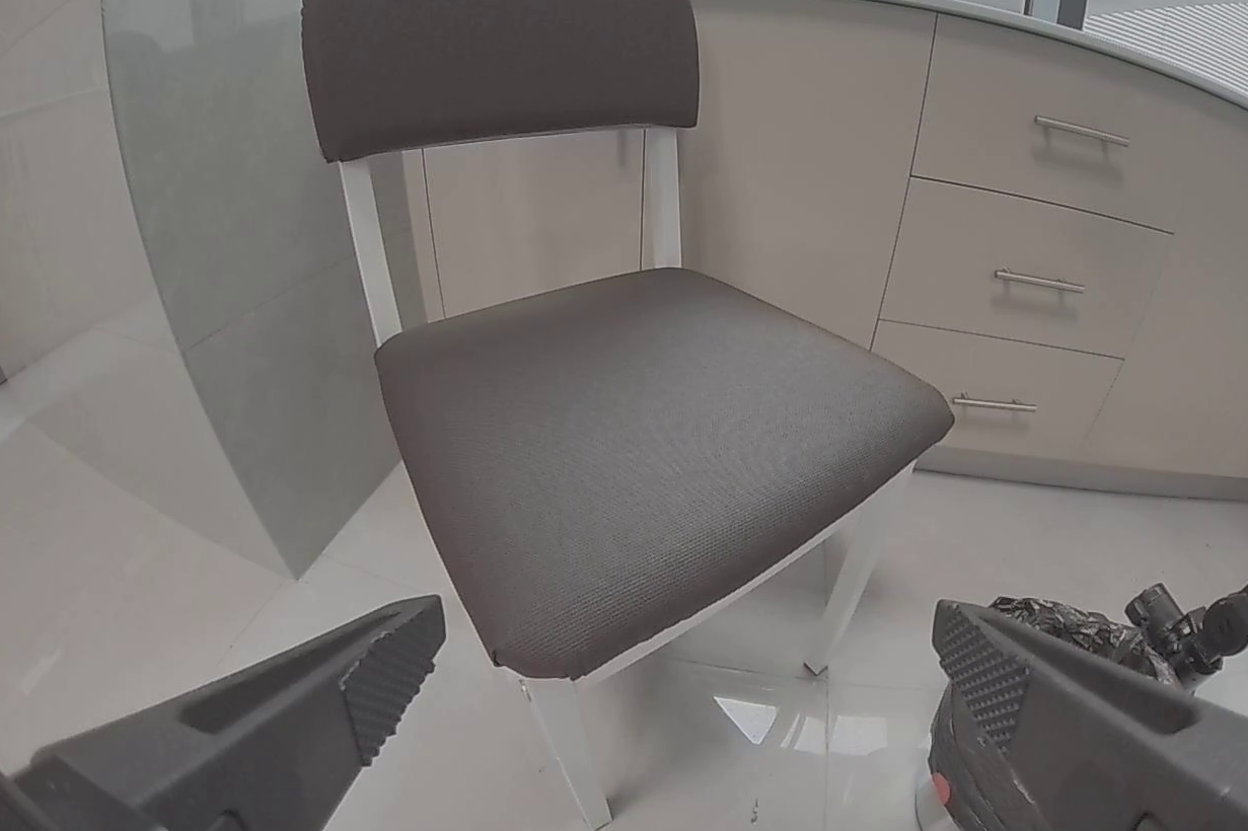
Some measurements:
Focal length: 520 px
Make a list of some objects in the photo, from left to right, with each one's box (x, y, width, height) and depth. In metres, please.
- beige drawer cabinet: [873, 321, 248, 136]; 0.806 m
- beige drawer cabinet: [881, 178, 290, 178]; 0.707 m
- beige drawer cabinet: [913, 16, 301, 214]; 0.591 m

